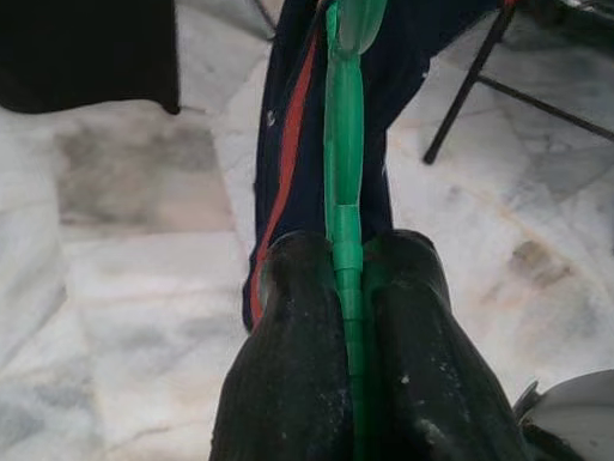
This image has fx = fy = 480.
### Going by depth from the camera, is the spot at pixel (583,315) the nearer one relative to the spot at pixel (95,418)? Write 1 for yes and 0 for no.
0

### Which sits further from the lens, the spot at pixel (195,80) or the spot at pixel (423,369)?
The spot at pixel (195,80) is more distant.

### What is the Euclidean distance between the spot at pixel (239,159) and the spot at pixel (95,418)?
The distance is about 534 mm.

### Between the spot at pixel (195,80) and the spot at pixel (181,145), what's the distance?
It comes to 174 mm.

### From the camera, how far is the spot at pixel (348,237)?
Maybe 92 mm.

### Using depth, how far is the spot at pixel (583,315) from the spot at pixel (423,369)?
Roughly 965 mm in a straight line.

### What is the distance between the camera and the spot at pixel (181,145)?
Looks like 975 mm.

